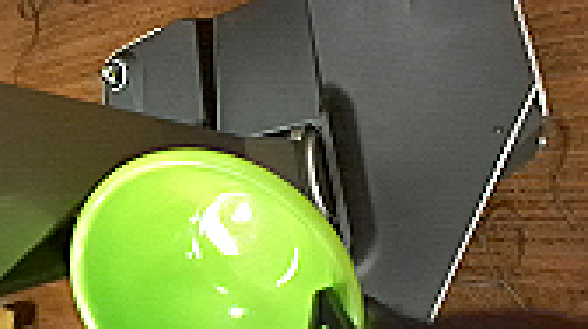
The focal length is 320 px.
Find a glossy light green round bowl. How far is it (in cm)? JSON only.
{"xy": [208, 250], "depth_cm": 16.6}
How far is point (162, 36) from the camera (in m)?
0.545
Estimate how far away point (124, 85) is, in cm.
56.1
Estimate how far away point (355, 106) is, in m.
0.393
